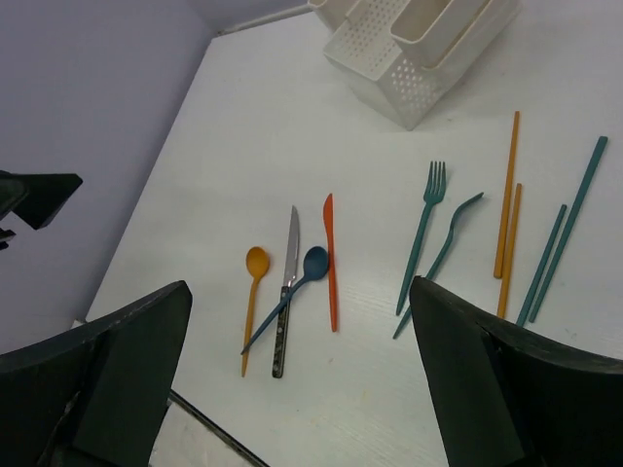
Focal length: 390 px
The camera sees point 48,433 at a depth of 6.9cm.
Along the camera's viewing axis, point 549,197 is 36.8cm out.
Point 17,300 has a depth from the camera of 72.1cm.
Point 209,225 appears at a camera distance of 65.5cm.
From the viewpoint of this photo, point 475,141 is 43.2cm away.
